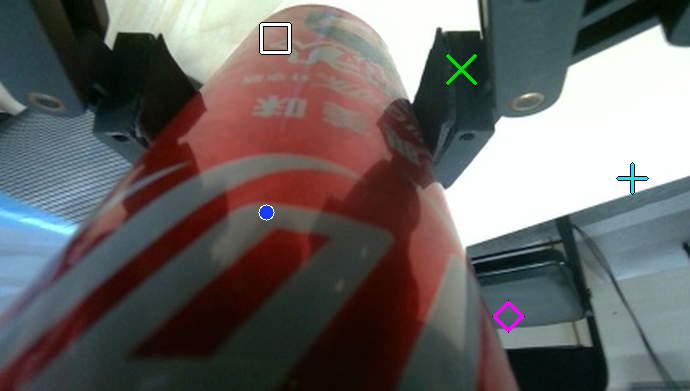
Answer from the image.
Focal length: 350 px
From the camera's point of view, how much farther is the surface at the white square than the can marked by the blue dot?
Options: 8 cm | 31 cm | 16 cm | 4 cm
4 cm
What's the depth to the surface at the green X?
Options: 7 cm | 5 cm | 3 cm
7 cm
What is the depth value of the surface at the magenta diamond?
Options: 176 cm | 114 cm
114 cm
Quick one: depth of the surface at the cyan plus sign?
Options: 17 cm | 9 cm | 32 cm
32 cm
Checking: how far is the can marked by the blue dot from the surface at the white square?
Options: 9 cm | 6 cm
6 cm
